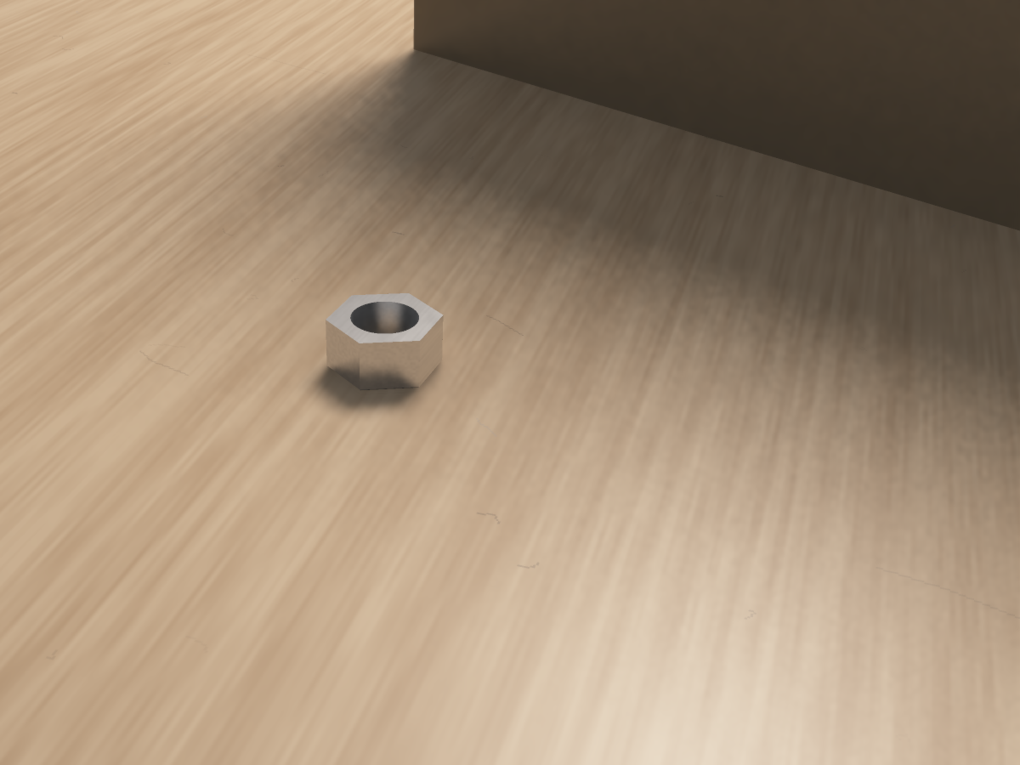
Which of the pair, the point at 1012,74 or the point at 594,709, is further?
the point at 1012,74

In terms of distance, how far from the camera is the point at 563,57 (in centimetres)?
39.6

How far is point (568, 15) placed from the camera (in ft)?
1.276

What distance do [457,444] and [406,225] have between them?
0.306ft

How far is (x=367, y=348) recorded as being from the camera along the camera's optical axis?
0.245 m

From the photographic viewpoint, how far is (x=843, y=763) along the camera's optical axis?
0.573ft

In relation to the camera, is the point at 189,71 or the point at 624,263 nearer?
the point at 624,263

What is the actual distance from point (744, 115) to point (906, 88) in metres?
0.047

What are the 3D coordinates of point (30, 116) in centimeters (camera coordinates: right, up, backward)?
(-13.1, 7.3, -36.4)

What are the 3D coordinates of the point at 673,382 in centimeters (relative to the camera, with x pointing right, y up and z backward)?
(3.1, 0.0, -25.7)

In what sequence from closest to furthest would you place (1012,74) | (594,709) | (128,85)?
(594,709) < (1012,74) < (128,85)

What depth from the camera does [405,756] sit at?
17.2cm

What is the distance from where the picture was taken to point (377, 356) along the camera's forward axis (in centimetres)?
24.6

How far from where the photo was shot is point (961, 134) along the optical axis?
0.328m

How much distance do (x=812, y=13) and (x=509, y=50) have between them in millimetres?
102

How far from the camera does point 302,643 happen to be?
19.0 cm

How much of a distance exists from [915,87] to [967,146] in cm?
1.9
